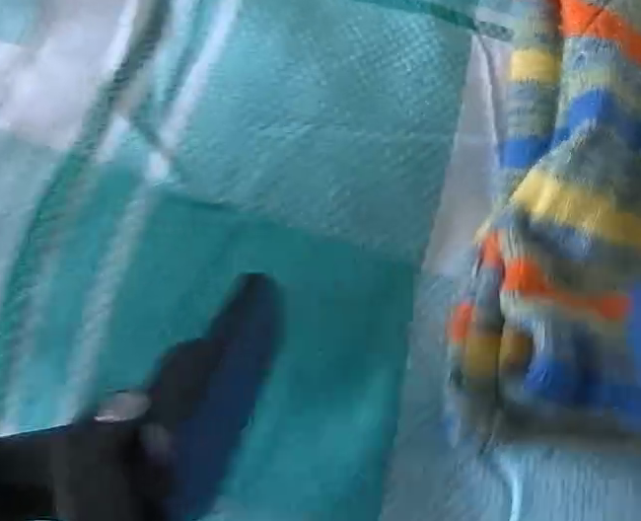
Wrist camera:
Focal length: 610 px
[request] Please give distance of the spot at pixel <485, 267> from the spot at pixel <15, 15>. I need it in millimeters.
[reply] 155 mm
[request] Is the bedspread located at <66, 61> farther from the camera than the spot at pixel <554, 457>, or is it the other way around?
[reply] the bedspread located at <66, 61>
[request] Estimate depth: the spot at pixel <88, 20>. I need it in millimeters.
[reply] 162 mm
[request] Looking at this photo, is the spot at pixel <75, 273> or the spot at pixel <15, 15> farther from where the picture was taken?
[reply] the spot at pixel <15, 15>
[request] How far does the camera sit from the spot at pixel <577, 313>, in millimeters?
[reply] 138 mm
[request] distance camera the spot at pixel <485, 267>
I need it in millimeters.
[reply] 143 mm
[request] What distance is the spot at pixel <146, 421> from the camera at, in millimeters?
[reply] 81 mm
